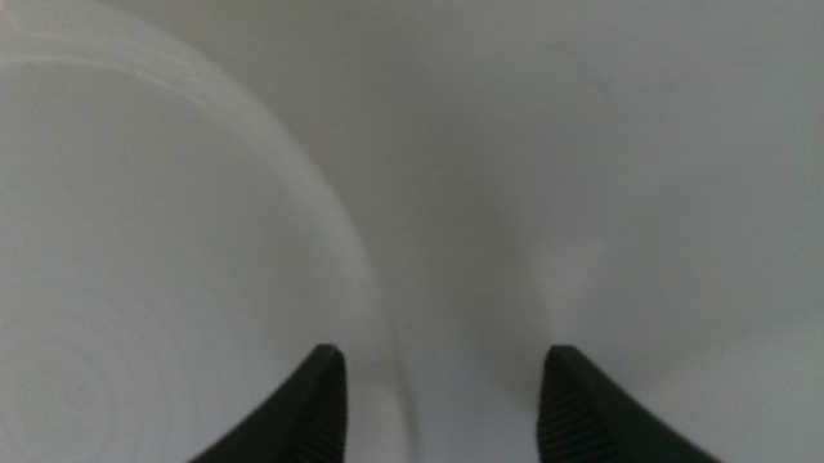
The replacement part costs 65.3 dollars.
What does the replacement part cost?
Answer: 65.3 dollars
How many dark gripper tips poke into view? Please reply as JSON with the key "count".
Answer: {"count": 2}
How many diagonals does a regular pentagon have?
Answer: A regular pentagon has five diagonals.
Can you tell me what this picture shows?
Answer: It is a dim, blurry close-up of a pale round dish-like object with a raised rim on a plain light surface, with two dark gripper tips at the bottom edge.
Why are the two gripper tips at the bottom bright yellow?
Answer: They aren't yellow; both gripper tips are black.
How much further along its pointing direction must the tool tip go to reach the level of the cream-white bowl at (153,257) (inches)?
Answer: ~1.2 inches
